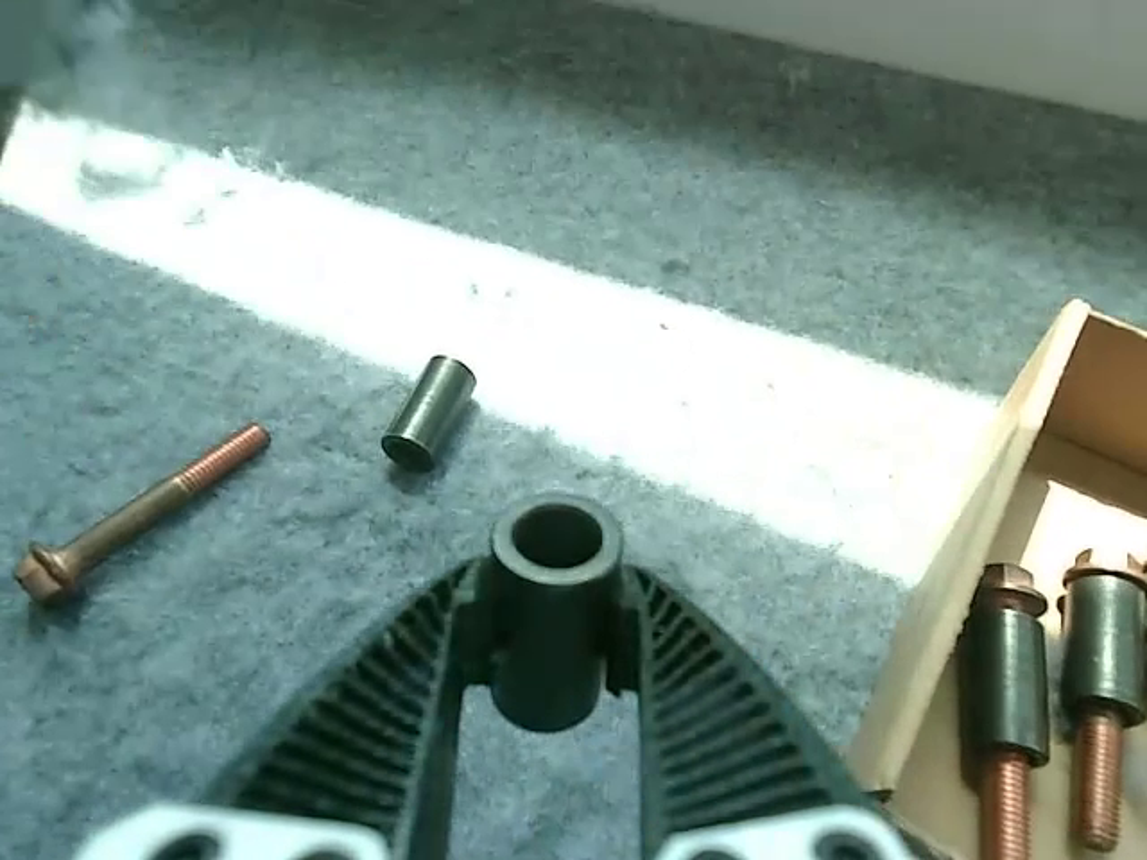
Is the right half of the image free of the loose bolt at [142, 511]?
yes
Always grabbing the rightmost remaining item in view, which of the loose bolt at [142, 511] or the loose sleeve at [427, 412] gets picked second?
the loose bolt
